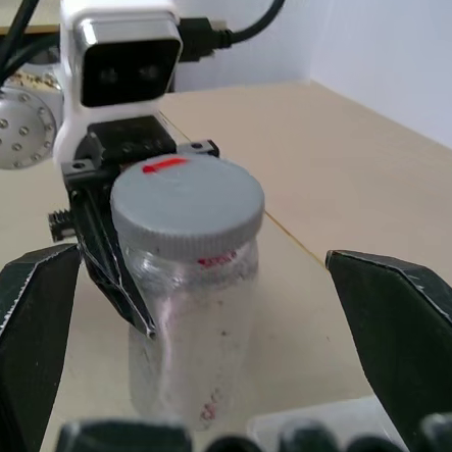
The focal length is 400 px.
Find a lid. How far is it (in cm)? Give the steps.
Position in the image: (181, 206)
Endpoints: (111, 207), (263, 207)
Span in pixels = 263 − 111 = 152 px
True span ≈ 4.5 cm
Depth = focal length × true span ÷ span in pixels = 400 × 4.5 ÷ 152 = 11.8 cm
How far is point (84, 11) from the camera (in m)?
0.14
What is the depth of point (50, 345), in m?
0.08
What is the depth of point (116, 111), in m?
0.18
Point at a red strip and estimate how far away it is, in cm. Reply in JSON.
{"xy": [171, 162], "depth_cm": 14.2}
